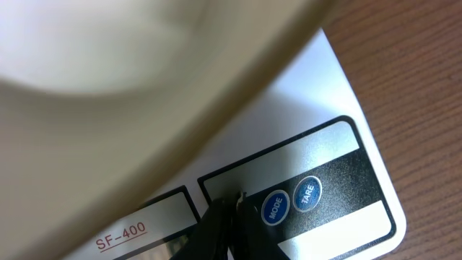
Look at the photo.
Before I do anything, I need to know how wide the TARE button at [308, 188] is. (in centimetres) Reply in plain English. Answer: My estimate is 1.1 cm.
